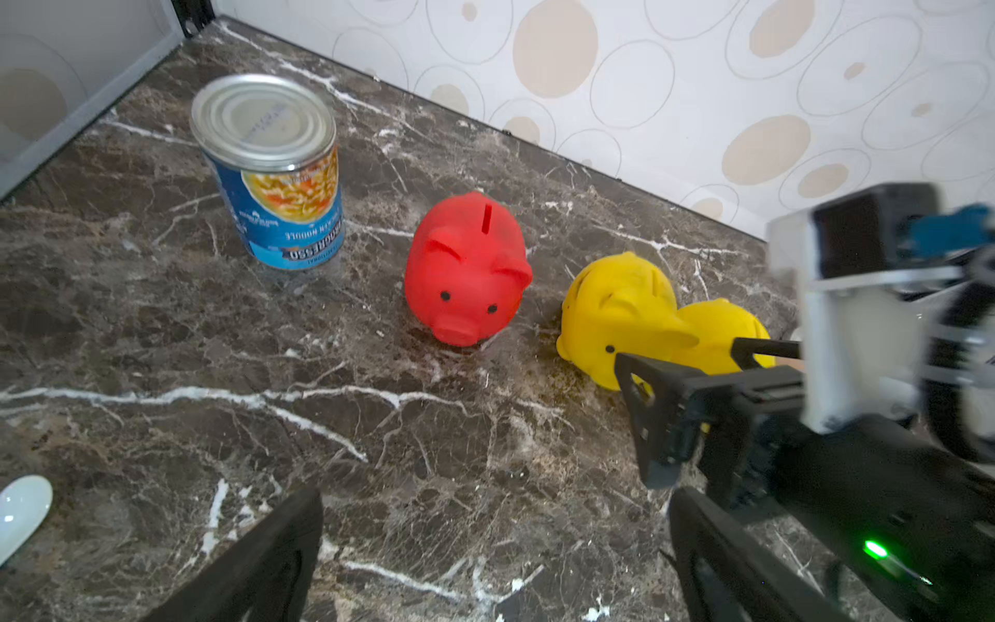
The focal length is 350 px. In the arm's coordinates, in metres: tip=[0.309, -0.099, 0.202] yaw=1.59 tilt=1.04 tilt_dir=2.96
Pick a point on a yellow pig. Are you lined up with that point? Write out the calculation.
Yellow pig: at (614, 313)
Where the gripper would land if lowered straight down: (409, 522)
Offset right in the picture ≈ 0.136 m
Offset up in the picture ≈ 0.134 m
Picture right, in the arm's axes = (cos(yaw), sin(yaw)) = (cos(1.59), sin(1.59)) = (-0.019, 1.000)
Picture up, in the arm's axes = (-sin(yaw), cos(yaw)) = (-1.000, -0.019)
Move = offset right · picture right + offset up · picture up = 0.136 · (-0.019, 1.000) + 0.134 · (-1.000, -0.019) = (-0.137, 0.133) m
Target = tip + move = (0.309, -0.099) + (-0.137, 0.133) = (0.172, 0.034) m
Length of the move = √((-0.137)² + 0.133²) = 0.191 m
Lined up (within 0.02 m)? 0.191 ≥ 0.02, so no
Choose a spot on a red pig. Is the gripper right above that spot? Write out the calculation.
Red pig: at (467, 269)
Where the gripper would land if lowered straight down: (409, 522)
Offset right in the picture ≈ 0.013 m
Offset up in the picture ≈ 0.145 m
Picture right, in the arm's axes = (cos(yaw), sin(yaw)) = (cos(1.59), sin(1.59)) = (-0.019, 1.000)
Picture up, in the arm's axes = (-sin(yaw), cos(yaw)) = (-1.000, -0.019)
Move = offset right · picture right + offset up · picture up = 0.013 · (-0.019, 1.000) + 0.145 · (-1.000, -0.019) = (-0.145, 0.010) m
Target = tip + move = (0.309, -0.099) + (-0.145, 0.010) = (0.164, -0.089) m
Length of the move = √((-0.145)² + 0.010²) = 0.145 m
Lined up (within 0.02 m)? 0.145 ≥ 0.02, so no
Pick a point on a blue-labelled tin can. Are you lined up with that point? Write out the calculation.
Blue-labelled tin can: at (275, 172)
Where the gripper would land if lowered straight down: (409, 522)
Offset right in the picture ≈ -0.119 m
Offset up in the picture ≈ 0.180 m
Picture right, in the arm's axes = (cos(yaw), sin(yaw)) = (cos(1.59), sin(1.59)) = (-0.019, 1.000)
Picture up, in the arm's axes = (-sin(yaw), cos(yaw)) = (-1.000, -0.019)
Move = offset right · picture right + offset up · picture up = -0.119 · (-0.019, 1.000) + 0.180 · (-1.000, -0.019) = (-0.178, -0.122) m
Target = tip + move = (0.309, -0.099) + (-0.178, -0.122) = (0.131, -0.221) m
Length of the move = √((-0.178)² + (-0.122)²) = 0.216 m
Lined up (within 0.02 m)? 0.216 ≥ 0.02, so no
